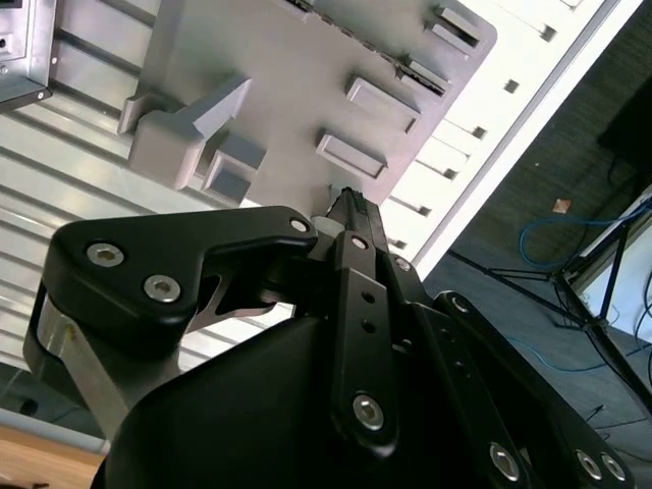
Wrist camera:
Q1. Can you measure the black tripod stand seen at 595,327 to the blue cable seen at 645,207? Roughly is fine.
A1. Roughly 325mm

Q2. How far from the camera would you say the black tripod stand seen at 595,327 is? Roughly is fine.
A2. Roughly 1044mm

